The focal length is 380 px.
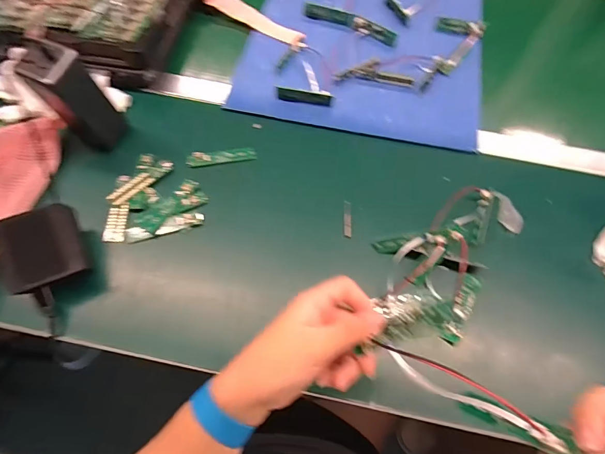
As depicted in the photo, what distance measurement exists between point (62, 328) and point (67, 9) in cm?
43.8

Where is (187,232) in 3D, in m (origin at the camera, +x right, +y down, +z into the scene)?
(-0.136, 0.007, 0.451)

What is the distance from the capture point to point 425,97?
552 millimetres

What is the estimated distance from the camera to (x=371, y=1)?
649mm

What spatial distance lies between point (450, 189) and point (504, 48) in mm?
705

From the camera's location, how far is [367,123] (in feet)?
1.739

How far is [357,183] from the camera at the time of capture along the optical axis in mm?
499

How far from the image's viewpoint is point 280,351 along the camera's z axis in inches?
10.31

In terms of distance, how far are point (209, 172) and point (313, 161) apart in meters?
0.137

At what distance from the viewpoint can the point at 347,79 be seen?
1.840 ft

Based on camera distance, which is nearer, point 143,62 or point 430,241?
point 430,241

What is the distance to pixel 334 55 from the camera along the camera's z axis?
58.1 cm

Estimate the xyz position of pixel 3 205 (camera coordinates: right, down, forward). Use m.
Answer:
(-0.355, -0.026, 0.450)

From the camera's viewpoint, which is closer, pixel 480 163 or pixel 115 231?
pixel 115 231

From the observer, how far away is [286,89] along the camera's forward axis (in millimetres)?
533

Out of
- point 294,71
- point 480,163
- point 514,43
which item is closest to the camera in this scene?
point 480,163

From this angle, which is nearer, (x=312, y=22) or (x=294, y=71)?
(x=294, y=71)

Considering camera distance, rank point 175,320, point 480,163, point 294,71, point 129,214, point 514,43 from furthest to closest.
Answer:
point 514,43 → point 294,71 → point 480,163 → point 129,214 → point 175,320

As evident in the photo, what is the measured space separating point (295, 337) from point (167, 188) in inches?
11.51

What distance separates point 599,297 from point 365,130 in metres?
0.345

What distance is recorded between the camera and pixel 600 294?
438 mm

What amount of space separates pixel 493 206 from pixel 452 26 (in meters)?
0.342

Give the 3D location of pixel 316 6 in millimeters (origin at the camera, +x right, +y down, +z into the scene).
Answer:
(23, -361, 620)
